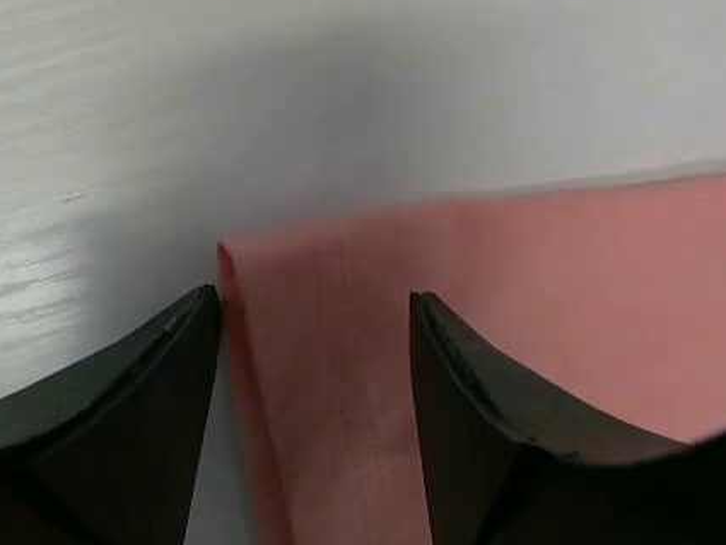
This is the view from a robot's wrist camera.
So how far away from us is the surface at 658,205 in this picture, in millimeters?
174
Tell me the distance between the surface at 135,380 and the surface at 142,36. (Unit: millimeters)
84
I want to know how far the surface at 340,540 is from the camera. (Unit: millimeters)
163
